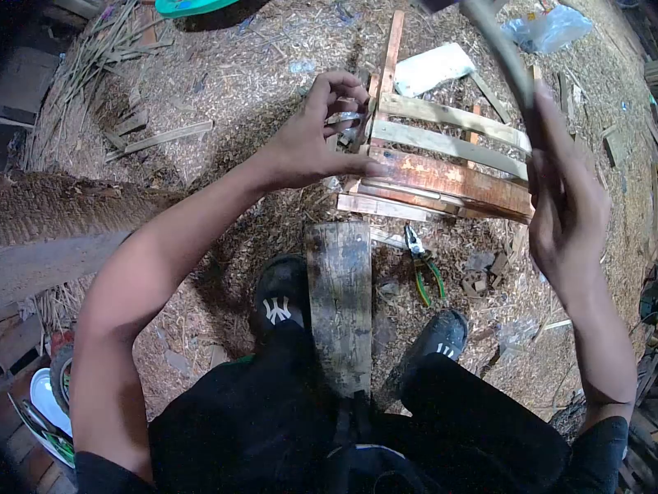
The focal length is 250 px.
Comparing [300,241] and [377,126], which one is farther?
[300,241]

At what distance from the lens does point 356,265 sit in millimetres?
441

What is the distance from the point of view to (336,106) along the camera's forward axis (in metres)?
0.274

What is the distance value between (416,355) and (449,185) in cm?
42.2

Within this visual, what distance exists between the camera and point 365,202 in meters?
0.472

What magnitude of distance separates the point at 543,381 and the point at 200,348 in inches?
41.61

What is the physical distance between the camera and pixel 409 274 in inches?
19.69

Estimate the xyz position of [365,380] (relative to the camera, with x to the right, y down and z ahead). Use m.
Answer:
(0.074, 0.281, 0.477)

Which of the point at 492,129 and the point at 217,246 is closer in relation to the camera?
the point at 492,129

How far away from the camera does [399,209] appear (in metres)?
0.477

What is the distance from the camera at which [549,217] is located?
126mm

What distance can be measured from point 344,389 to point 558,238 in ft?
1.611

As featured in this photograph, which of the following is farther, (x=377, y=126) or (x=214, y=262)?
(x=214, y=262)

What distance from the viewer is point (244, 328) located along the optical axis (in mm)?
545

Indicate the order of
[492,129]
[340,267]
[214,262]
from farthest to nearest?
1. [214,262]
2. [340,267]
3. [492,129]

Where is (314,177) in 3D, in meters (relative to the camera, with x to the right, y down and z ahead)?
(-0.015, -0.066, 0.236)

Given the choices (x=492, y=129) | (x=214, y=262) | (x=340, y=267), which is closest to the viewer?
(x=492, y=129)

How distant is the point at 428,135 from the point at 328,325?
0.364 meters

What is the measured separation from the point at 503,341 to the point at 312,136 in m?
0.615

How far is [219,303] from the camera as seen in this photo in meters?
0.532

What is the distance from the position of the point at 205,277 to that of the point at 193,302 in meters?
0.096

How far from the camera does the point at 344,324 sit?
1.505 ft

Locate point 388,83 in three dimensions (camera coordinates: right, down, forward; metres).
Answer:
(0.062, -0.183, 0.232)
